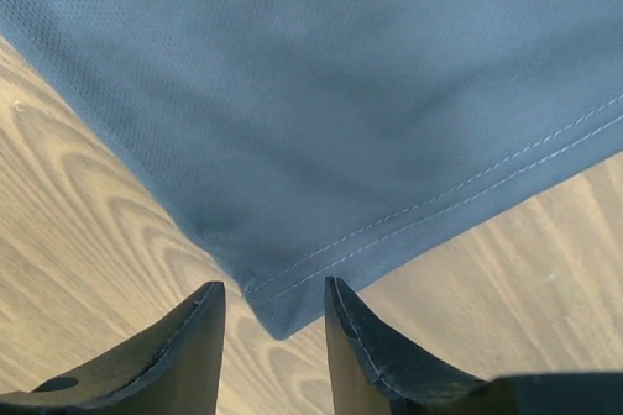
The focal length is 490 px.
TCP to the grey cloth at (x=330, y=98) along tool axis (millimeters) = 44
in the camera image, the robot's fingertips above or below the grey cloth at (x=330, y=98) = below
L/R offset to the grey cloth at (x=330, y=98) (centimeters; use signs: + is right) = 1.8
